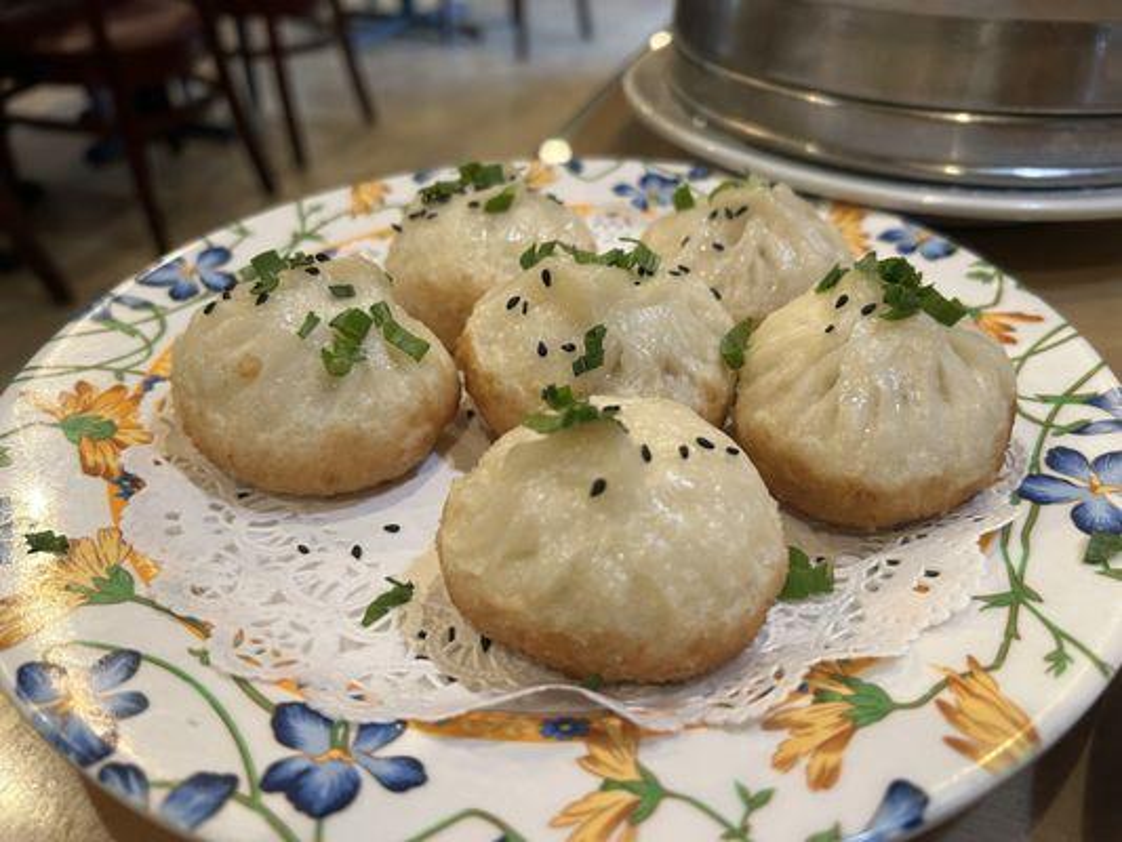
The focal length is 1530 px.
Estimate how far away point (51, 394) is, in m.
0.316
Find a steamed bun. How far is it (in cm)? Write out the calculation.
Position in the image: (615, 546)
Opposite edges: (438, 537), (784, 550)
Apparent span = √((784 − 438)² + (550 − 537)²) = 346 px
True span ≈ 5.8 cm
Depth = focal length × true span ÷ apparent span = 1530 × 5.8 ÷ 346 = 25.6 cm
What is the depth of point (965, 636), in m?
0.255
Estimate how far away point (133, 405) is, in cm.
32.2
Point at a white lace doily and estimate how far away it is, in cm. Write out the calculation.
Position in the image: (432, 649)
Opposite edges: (161, 573), (963, 605)
Apparent span = √((963 − 161)² + (605 − 573)²) = 803 px
True span ≈ 14.3 cm
Depth = focal length × true span ÷ apparent span = 1530 × 14.3 ÷ 803 = 27.2 cm
